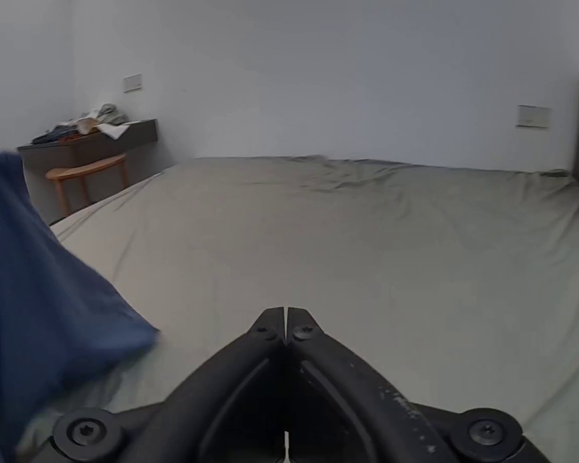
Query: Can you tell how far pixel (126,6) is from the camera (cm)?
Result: Around 126.8cm.
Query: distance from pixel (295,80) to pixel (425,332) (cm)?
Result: Best guess: 117.9cm.
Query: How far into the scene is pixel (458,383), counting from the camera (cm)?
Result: Estimated at 32.0cm.
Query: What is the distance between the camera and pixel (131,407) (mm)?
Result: Pixel (131,407) sits about 315mm away.
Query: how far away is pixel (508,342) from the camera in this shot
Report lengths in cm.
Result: Roughly 35.4cm from the viewpoint.
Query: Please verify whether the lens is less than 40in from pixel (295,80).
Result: no
